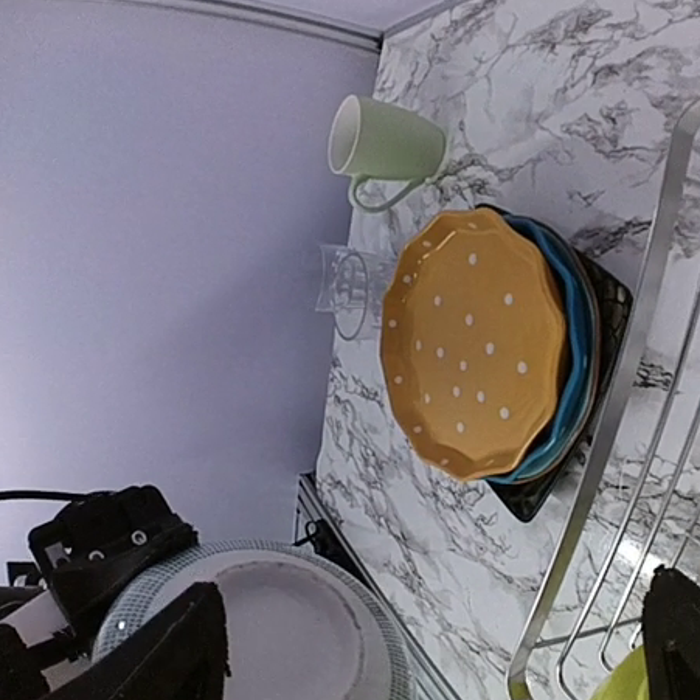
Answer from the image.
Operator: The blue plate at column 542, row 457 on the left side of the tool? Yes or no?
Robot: No.
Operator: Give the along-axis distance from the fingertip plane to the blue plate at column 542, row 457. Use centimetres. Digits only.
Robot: 20.3
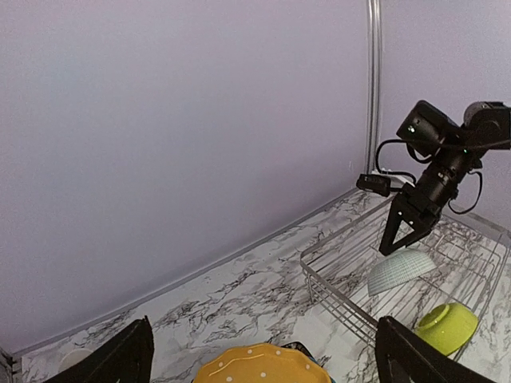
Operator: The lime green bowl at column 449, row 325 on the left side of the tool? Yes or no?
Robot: No.
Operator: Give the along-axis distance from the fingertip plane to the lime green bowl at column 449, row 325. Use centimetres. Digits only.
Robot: 12.2
